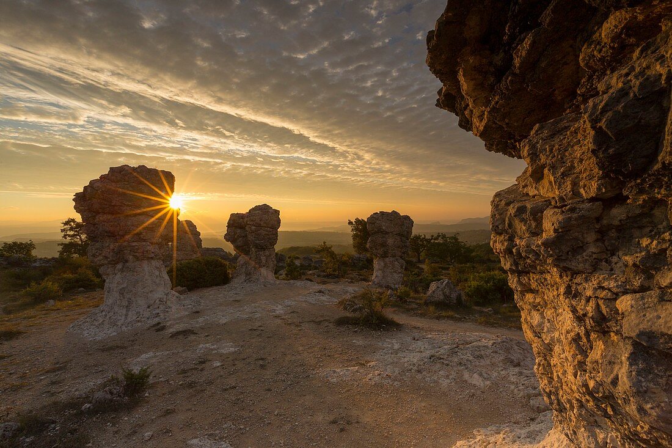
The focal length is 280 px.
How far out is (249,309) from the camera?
2066 centimetres

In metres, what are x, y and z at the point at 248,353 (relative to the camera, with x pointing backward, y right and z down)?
(-13.45, -4.20, 6.24)

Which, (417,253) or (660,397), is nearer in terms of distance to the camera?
(660,397)

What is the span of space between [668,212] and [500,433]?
7.43 metres

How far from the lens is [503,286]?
78.8 ft

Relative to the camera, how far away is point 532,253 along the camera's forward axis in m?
5.17

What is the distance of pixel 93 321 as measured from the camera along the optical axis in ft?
57.8

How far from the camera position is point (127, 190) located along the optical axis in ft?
64.7

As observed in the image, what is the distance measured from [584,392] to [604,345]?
1112mm

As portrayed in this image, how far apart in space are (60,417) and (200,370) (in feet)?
14.0

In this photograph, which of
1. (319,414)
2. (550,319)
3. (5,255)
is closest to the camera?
(550,319)

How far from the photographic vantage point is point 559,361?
17.3 feet

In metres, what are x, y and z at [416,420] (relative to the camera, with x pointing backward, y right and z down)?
(-8.62, 2.50, 6.07)

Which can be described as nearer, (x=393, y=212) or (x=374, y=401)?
(x=374, y=401)

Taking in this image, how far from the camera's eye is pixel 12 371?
12164mm

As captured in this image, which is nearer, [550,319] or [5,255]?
[550,319]

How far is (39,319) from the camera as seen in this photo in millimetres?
19250

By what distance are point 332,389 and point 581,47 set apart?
11399 millimetres

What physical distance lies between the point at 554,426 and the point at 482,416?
2.96 m

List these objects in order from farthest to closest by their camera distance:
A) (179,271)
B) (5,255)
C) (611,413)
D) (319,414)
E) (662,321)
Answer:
(5,255) → (179,271) → (319,414) → (611,413) → (662,321)

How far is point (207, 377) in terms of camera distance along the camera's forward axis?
1134 cm

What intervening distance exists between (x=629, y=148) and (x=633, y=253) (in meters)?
1.40

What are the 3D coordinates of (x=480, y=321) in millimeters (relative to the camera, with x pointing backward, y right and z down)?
(-18828, 9744, 6592)
